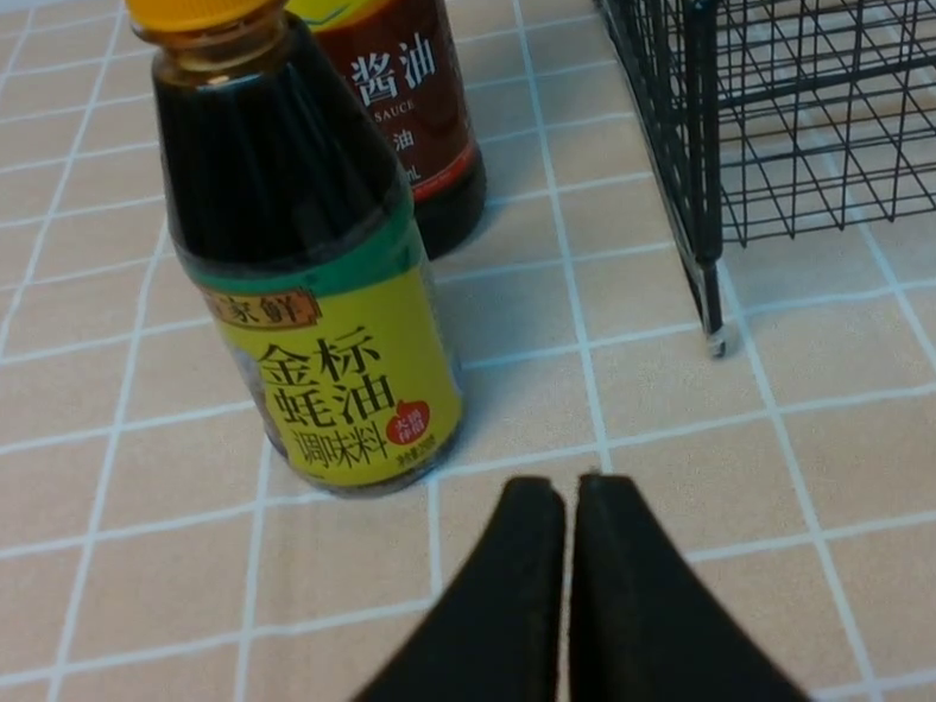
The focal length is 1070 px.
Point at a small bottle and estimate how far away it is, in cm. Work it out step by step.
Location: (292, 252)
Endpoints: (165, 187), (382, 135)
Size in pixels = √((382 - 165)² + (187 - 135)²) = 223 px
Physical size ≈ 4.8 cm
Distance from the camera = focal length · physical size / size in pixels = 1070 · 4.8 / 223 = 23.0 cm
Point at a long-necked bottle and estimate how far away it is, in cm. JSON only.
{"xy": [375, 25], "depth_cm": 30.2}
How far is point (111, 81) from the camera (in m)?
0.488
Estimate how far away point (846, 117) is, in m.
0.401
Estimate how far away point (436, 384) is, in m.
0.285
